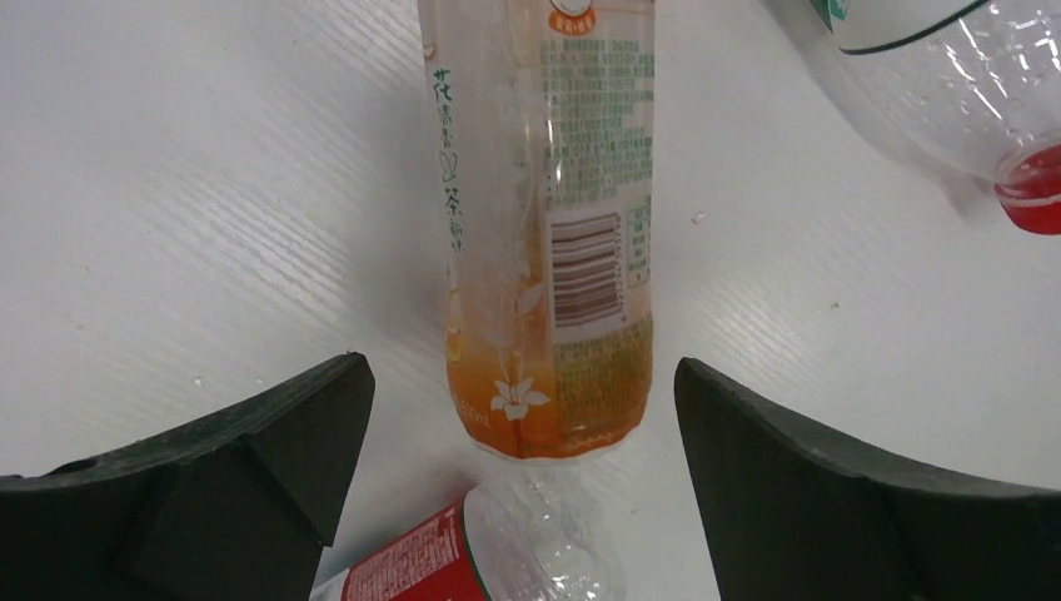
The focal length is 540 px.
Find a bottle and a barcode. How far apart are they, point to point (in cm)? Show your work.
Bottle: at (513, 545), depth ≈ 18.0 cm
Barcode: at (587, 238), depth ≈ 13.6 cm
Offset in the image plane ≈ 9.8 cm
Depth offset = 18.0 - 13.6 = 4.4 cm
Straight-line distance = √(offset in the image plane² + depth offset²) = √(9.8² + 4.4²) = 10.7 cm
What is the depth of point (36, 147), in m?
0.163
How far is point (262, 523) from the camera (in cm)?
9.3
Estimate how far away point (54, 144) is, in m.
0.163
